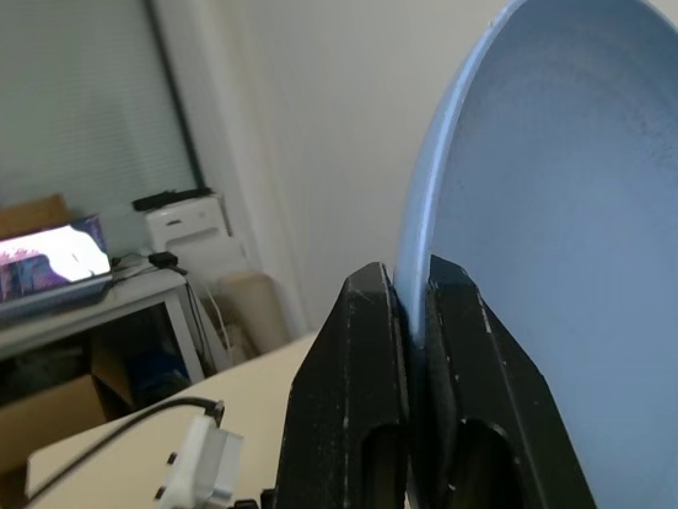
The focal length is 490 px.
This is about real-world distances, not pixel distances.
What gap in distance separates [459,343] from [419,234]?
0.066 ft

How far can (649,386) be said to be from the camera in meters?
0.162

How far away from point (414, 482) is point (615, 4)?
0.142m

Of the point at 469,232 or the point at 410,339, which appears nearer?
the point at 410,339

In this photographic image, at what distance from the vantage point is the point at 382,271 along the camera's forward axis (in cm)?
8.2

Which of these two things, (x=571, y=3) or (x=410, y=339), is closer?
(x=410, y=339)

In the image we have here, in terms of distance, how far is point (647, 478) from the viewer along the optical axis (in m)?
0.151

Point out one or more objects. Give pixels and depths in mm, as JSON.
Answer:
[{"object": "blue plate", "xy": [579, 261], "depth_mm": 150}]

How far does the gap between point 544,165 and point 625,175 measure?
0.156ft

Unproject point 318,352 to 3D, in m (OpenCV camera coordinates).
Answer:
(-0.003, 0.014, 0.069)

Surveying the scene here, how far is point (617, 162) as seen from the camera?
0.164m

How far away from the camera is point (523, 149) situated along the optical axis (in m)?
0.135

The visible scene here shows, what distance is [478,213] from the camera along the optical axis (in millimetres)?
121

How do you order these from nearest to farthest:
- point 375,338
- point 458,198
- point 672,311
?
point 375,338
point 458,198
point 672,311

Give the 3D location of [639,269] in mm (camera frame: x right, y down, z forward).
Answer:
(107, 5, 170)

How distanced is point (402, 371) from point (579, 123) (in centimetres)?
12.4

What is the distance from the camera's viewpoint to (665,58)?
15.8 centimetres

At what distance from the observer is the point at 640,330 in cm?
16.5
